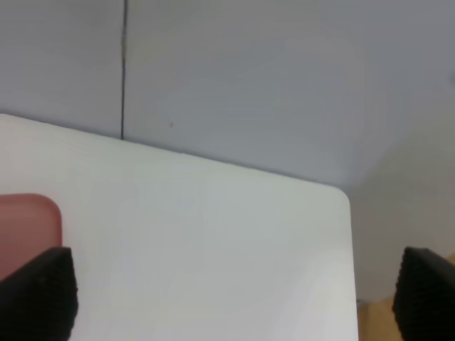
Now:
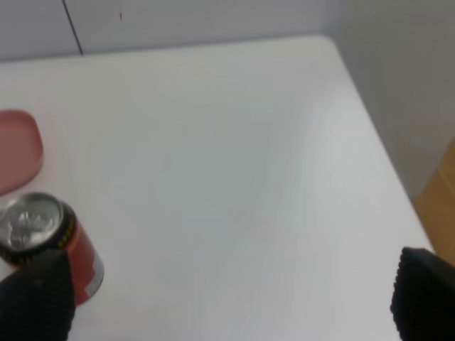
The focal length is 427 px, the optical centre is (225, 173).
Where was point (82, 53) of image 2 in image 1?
[122, 138]
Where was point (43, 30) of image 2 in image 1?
[97, 114]
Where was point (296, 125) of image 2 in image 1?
[294, 294]
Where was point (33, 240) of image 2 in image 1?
out of view
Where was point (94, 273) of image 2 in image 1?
out of view
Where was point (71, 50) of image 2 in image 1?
[113, 132]
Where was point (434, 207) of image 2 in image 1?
[386, 327]
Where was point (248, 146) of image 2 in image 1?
[247, 305]
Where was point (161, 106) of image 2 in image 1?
[181, 229]
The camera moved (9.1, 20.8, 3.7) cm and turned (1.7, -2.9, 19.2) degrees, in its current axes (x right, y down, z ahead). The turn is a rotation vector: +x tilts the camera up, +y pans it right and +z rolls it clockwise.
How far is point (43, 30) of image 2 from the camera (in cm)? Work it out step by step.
Match in image 1: (97, 114)
Lens distortion: small
With the camera's turn undone = (97, 114) rotated by (-1.7, 2.9, -19.2) degrees = (110, 168)
Disparity in y = 168 - 30 = 138 px
Pixels from centre = 168 - 173 = -5 px
Depth = (focal length * move down - pixels from centre * move ahead) / disparity = (427 * 20.8 - (-5) * 3.7) / 138 = (8881.6 - (-18.5)) / 138 = 8900.1 / 138 = 64.5 cm
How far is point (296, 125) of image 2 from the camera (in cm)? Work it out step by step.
Match in image 1: (294, 294)
Lens distortion: small
With the camera's turn undone = (294, 294) rotated by (-1.7, 2.9, -19.2) degrees = (356, 275)
Disparity in y = 275 - 125 = 150 px
Pixels from centre = 275 - 173 = 102 px
Depth = (focal length * move down - pixels from centre * move ahead) / disparity = (427 * 20.8 - 102 * 3.7) / 150 = (8881.6 - 377.4) / 150 = 8504.2 / 150 = 56.7 cm
